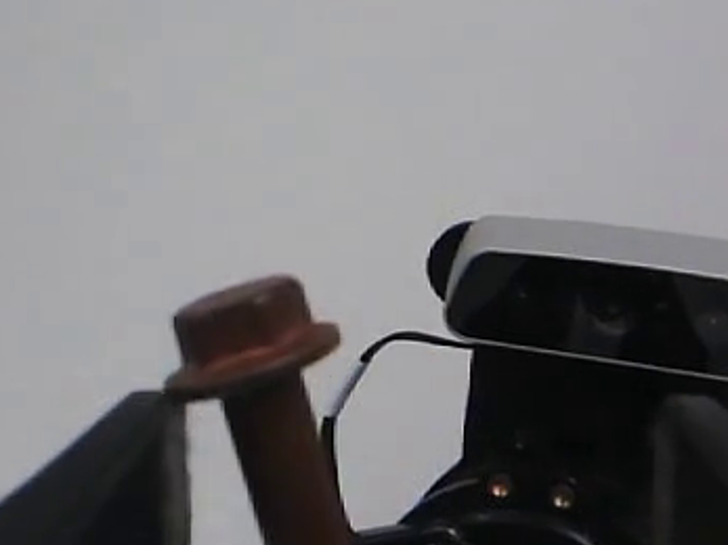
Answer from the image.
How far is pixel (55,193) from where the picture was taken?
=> The depth is 66 centimetres.
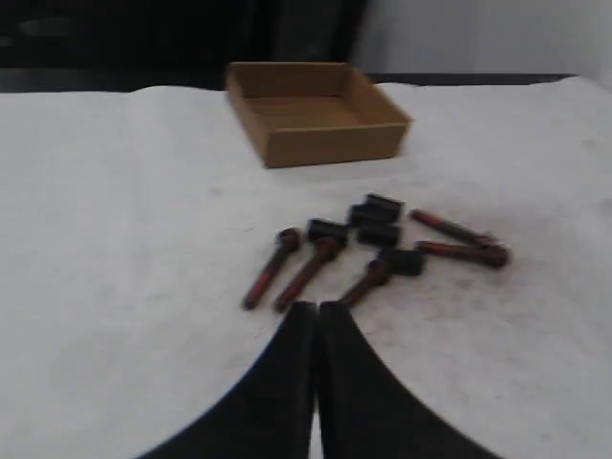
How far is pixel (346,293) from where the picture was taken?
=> The depth is 32 centimetres.
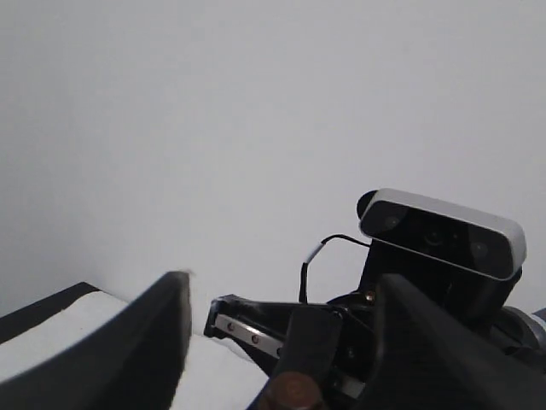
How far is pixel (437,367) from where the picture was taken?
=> The depth is 8 centimetres.
